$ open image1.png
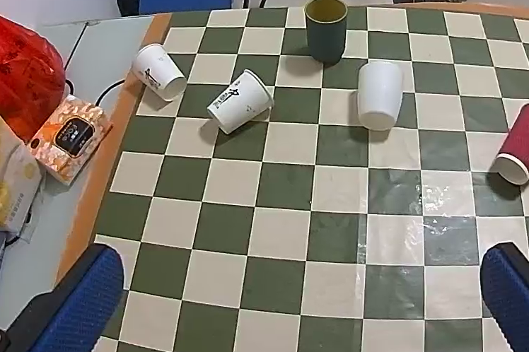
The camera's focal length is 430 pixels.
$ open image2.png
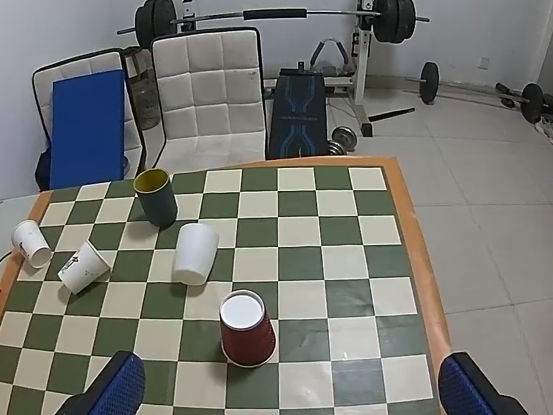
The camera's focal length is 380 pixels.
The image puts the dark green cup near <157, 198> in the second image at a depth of 0.732 metres.
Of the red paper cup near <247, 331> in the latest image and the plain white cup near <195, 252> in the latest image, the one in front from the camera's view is the red paper cup.
